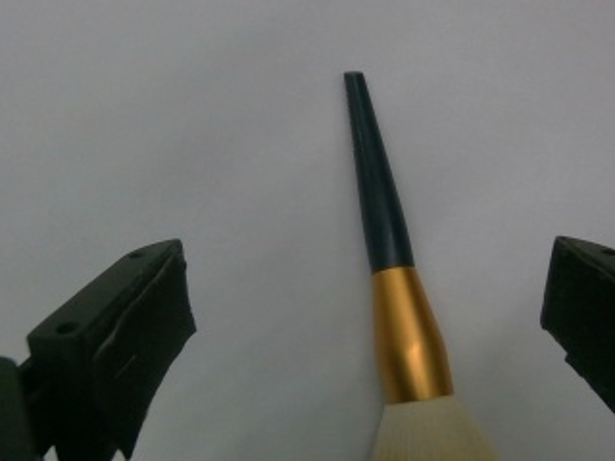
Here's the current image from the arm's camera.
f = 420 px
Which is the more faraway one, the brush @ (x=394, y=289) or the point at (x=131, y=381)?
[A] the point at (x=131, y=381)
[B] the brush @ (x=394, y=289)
B
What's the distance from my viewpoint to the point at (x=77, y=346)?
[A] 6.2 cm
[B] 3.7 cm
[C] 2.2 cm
A
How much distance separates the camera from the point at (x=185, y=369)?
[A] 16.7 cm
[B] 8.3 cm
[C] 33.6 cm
A
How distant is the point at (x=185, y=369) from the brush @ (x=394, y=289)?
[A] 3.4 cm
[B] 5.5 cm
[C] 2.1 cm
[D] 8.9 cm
D
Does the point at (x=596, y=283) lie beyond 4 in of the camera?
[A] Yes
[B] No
B
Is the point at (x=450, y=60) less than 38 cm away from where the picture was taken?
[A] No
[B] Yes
B
